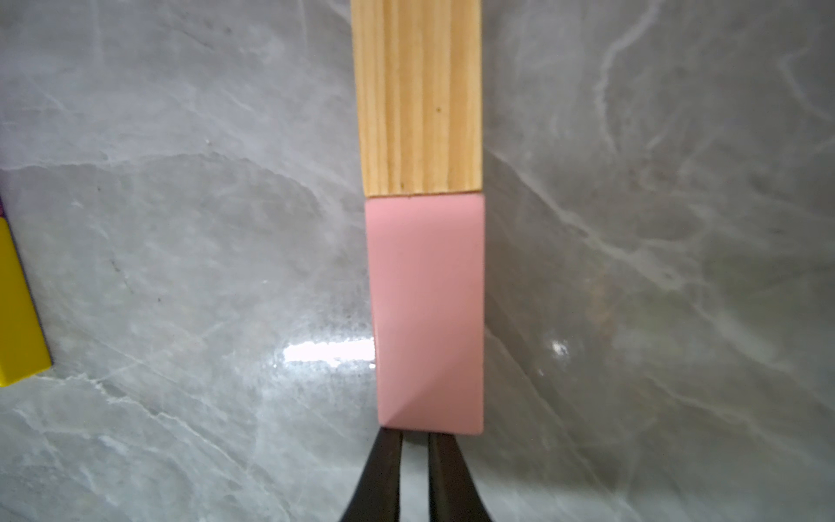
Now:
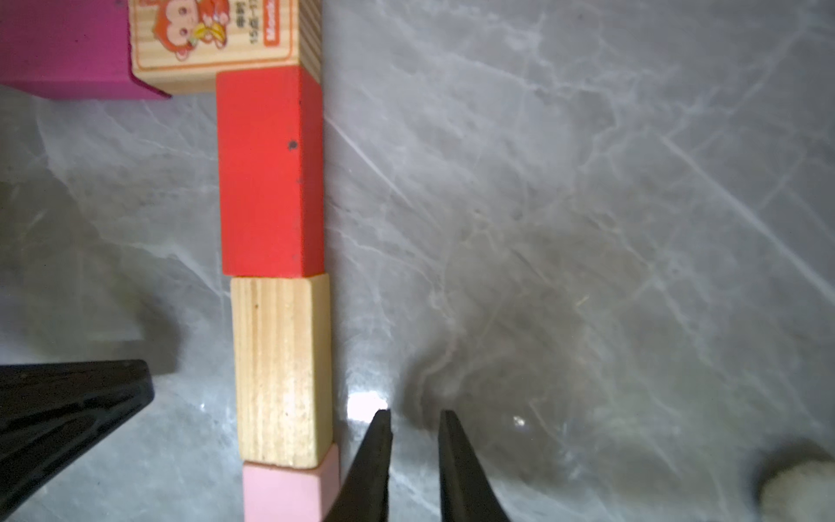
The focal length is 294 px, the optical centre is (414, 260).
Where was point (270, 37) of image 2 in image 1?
out of view
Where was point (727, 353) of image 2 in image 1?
out of view
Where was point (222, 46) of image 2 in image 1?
out of view
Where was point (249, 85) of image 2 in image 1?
out of view
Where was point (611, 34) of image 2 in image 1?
out of view
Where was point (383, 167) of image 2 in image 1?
out of view
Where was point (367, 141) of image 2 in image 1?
out of view
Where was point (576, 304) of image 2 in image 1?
out of view
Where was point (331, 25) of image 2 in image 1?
out of view
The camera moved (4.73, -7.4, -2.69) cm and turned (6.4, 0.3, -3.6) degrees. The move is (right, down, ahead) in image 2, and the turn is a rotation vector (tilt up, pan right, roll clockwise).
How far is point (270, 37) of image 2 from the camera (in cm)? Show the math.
Same point in image 1: out of view, so can't triangulate
Estimated depth ≈ 8.9 cm
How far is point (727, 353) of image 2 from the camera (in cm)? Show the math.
Same point in image 1: out of view, so can't triangulate
Estimated depth ≈ 8.8 cm
